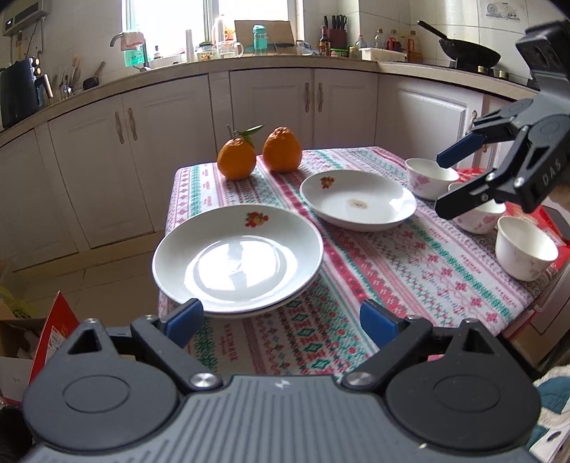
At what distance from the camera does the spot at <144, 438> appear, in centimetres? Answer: The depth is 3.7 cm.
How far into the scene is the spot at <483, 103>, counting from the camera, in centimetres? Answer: Maybe 63.7 cm.
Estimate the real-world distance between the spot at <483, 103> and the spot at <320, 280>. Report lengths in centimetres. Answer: Close to 91.3 cm.
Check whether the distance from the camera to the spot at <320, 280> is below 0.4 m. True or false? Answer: true
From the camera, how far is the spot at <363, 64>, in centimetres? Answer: It's 103.0 cm away.
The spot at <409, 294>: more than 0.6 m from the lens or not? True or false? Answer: false
